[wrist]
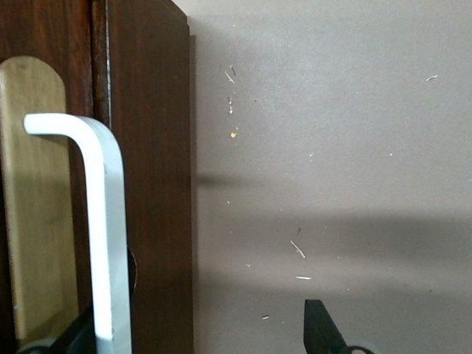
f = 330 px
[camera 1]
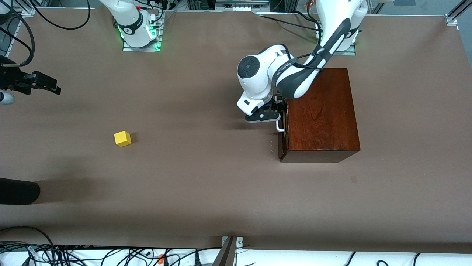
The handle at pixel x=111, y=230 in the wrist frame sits 11.7 cm from the camera.
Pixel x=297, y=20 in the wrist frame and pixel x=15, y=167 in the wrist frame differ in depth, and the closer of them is pixel x=15, y=167 in the wrist frame.
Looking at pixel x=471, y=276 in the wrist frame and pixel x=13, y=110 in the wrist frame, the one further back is pixel x=471, y=276 in the wrist frame.
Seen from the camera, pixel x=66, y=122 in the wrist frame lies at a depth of 11.4 cm.
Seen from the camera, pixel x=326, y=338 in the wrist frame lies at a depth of 11.4 cm.
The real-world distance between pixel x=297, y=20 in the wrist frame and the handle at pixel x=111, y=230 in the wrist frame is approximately 20.0 cm.
